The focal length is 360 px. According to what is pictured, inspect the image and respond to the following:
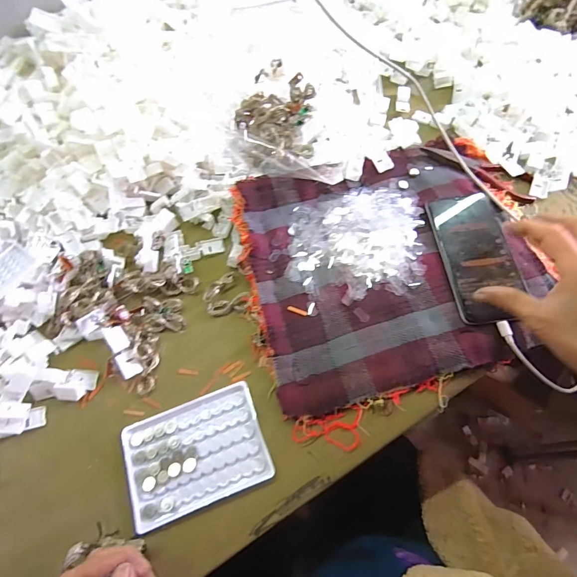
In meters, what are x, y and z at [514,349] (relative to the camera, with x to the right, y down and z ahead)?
(0.225, 0.061, 0.363)

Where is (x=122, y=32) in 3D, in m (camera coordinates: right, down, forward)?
(-0.220, -0.341, 0.485)

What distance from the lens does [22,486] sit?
35.2 cm

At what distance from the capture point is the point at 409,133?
51.1cm

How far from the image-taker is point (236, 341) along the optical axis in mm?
401

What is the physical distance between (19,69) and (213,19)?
270 millimetres

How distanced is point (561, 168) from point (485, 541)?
1.488 ft

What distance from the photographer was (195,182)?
0.47 m

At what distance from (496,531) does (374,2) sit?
0.81m

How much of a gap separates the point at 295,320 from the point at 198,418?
139 mm

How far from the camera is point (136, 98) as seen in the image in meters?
0.48

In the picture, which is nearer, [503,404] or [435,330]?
[435,330]

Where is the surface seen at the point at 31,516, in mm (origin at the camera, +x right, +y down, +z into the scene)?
(-240, 213, 341)

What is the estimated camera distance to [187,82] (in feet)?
1.69

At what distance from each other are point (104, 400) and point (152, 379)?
54mm

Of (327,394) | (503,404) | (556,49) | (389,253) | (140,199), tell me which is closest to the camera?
(327,394)

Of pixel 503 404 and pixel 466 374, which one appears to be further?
pixel 503 404

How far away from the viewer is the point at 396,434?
0.35 metres

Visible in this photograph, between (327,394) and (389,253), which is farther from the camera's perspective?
(389,253)

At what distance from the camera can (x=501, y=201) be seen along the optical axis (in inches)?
17.58

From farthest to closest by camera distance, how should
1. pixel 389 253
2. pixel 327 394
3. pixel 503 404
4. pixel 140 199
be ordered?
1. pixel 503 404
2. pixel 140 199
3. pixel 389 253
4. pixel 327 394

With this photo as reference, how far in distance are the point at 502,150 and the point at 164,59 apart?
1.570 feet

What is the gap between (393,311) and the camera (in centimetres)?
39.1
